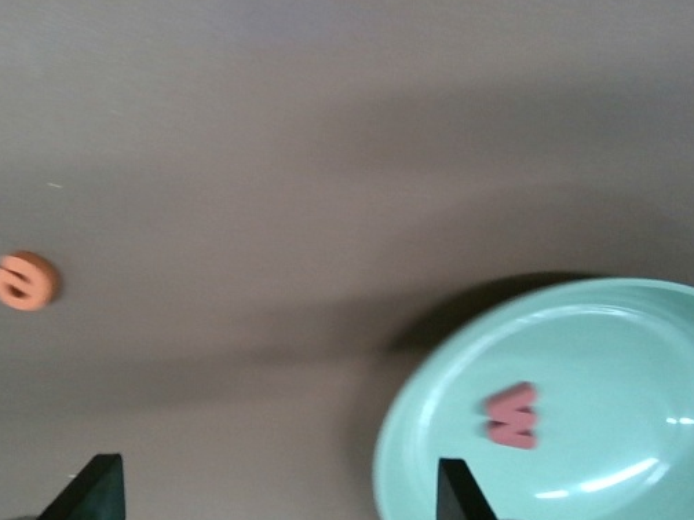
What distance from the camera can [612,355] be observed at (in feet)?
0.85

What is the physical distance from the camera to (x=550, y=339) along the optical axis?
0.25 meters

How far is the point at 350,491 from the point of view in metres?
0.29

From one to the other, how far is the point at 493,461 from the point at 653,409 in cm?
8.3

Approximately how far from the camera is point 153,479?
0.928 feet

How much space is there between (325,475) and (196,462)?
0.231 ft

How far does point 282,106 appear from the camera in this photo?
0.22m

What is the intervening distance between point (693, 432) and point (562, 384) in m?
0.08

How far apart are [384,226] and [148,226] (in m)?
0.10

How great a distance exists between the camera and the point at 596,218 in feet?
0.79

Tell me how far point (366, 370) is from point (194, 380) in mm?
86

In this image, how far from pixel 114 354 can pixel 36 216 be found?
0.245ft

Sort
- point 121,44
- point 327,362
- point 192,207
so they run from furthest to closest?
1. point 327,362
2. point 192,207
3. point 121,44

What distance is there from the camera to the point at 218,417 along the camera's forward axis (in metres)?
0.27

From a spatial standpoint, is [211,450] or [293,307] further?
[211,450]

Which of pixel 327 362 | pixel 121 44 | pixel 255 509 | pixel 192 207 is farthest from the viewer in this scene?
pixel 255 509

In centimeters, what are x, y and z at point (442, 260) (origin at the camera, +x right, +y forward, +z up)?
(4.3, 24.4, 0.0)

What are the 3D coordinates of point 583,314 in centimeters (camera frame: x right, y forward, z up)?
(10.7, 24.7, -2.5)

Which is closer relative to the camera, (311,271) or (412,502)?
(311,271)

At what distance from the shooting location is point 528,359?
0.26m

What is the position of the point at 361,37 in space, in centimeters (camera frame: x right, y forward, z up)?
(0.5, 21.2, 8.7)

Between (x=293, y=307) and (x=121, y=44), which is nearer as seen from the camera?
(x=121, y=44)

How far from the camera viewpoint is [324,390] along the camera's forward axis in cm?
26.6
